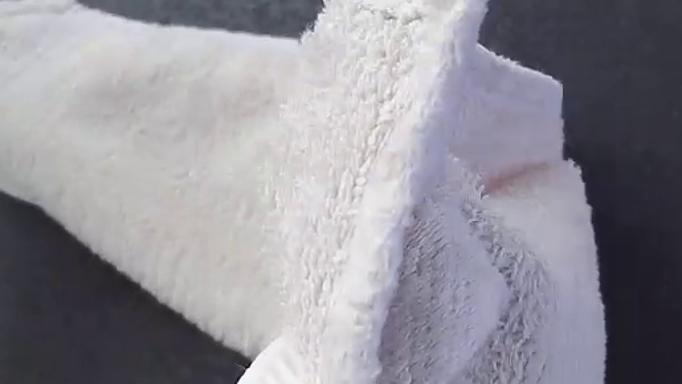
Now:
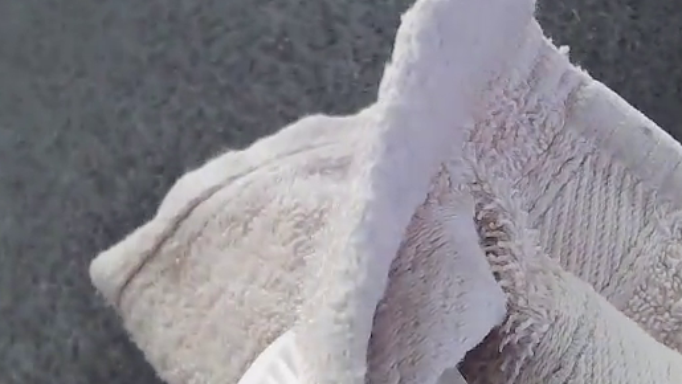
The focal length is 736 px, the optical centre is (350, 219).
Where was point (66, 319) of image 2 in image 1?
out of view
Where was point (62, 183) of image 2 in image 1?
out of view
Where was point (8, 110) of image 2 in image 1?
out of view
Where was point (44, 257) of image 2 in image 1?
out of view
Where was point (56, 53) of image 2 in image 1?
out of view
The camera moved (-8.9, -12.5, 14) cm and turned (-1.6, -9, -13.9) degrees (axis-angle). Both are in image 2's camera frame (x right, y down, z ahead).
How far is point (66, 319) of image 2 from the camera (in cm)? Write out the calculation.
Match in image 1: out of view, so can't triangulate
Estimated depth ≈ 23.2 cm
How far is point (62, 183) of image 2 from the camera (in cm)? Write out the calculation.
Match in image 1: out of view, so can't triangulate
Estimated depth ≈ 26.0 cm
